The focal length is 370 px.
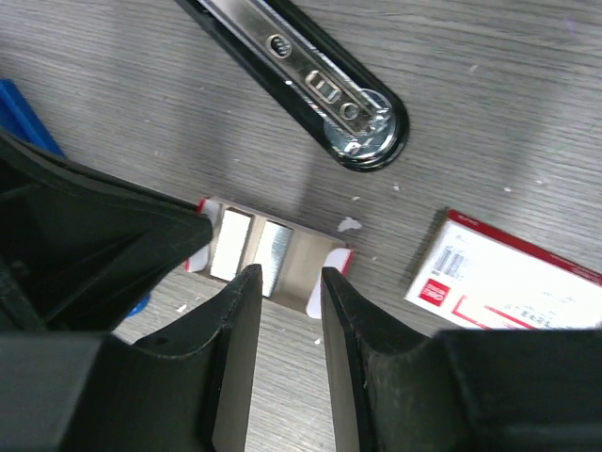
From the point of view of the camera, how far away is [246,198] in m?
0.18

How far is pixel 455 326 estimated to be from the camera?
0.17 m

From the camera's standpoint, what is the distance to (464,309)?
15.5 cm

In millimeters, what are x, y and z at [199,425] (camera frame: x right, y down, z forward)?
(-16, 33, 62)

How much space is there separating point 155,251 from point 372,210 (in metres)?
0.10

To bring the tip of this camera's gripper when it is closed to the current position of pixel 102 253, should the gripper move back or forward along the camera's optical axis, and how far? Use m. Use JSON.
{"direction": "back", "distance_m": 0.020}

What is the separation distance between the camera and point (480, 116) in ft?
0.49

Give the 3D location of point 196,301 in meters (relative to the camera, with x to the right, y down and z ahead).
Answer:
(-0.055, 0.040, 0.205)

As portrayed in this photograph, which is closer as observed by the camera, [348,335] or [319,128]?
[348,335]

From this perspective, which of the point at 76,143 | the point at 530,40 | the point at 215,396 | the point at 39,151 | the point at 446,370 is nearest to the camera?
the point at 446,370

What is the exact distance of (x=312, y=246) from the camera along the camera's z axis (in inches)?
6.72

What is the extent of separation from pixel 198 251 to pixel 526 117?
5.98 inches

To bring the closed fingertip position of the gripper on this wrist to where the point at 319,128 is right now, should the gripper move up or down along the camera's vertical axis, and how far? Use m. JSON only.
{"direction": "up", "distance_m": 0.061}

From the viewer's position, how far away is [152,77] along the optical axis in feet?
0.61

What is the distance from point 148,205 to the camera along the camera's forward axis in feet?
0.44

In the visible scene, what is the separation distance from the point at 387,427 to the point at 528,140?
0.456 ft

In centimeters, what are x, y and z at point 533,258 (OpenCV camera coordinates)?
(9.4, 1.1, 14.5)

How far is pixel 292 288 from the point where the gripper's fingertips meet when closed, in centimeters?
2.7

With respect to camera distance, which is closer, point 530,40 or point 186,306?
point 530,40

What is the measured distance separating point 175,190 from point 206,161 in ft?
0.08

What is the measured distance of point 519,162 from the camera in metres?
0.15

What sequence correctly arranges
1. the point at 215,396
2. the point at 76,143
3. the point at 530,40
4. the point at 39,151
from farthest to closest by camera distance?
the point at 76,143, the point at 530,40, the point at 39,151, the point at 215,396

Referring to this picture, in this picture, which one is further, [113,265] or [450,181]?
[450,181]

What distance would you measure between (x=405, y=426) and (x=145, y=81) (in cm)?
19.7

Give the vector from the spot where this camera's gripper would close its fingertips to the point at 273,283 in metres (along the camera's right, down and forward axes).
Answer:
(-0.009, 0.008, 0.027)

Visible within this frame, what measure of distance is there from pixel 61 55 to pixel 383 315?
0.22m

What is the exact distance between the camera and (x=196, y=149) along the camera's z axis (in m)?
0.19
